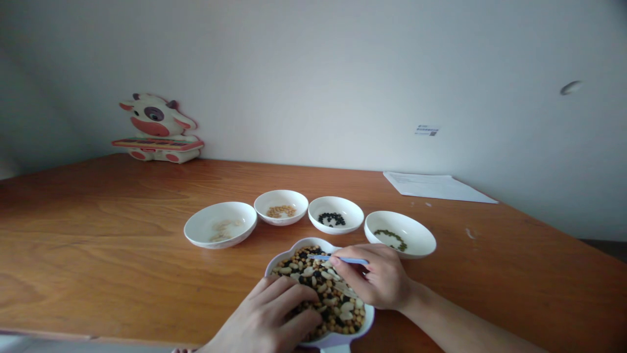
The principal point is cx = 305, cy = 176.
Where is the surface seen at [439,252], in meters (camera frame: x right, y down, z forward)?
(0.265, 0.199, 0.299)

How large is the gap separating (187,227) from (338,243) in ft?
0.940

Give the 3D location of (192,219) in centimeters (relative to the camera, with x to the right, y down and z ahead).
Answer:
(-20.9, 10.7, 28.0)

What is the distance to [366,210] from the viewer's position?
0.413 metres

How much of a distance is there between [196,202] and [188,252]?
18.3 centimetres

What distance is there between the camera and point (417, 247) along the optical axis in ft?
0.930

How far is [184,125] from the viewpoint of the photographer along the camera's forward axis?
0.573 metres

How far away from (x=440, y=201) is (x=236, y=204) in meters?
0.603

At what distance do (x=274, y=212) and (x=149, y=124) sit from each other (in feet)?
2.017

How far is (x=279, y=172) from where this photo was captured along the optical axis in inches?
23.58

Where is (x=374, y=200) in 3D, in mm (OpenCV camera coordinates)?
(212, 101, 462)

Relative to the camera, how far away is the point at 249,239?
0.311 meters

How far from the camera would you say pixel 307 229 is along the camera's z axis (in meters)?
0.347

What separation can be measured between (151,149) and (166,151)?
1.62 inches

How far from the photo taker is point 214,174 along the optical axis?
56.7 centimetres

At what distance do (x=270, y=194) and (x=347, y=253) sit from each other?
227 mm

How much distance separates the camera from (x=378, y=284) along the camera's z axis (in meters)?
0.171

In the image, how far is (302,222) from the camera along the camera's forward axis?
370 mm
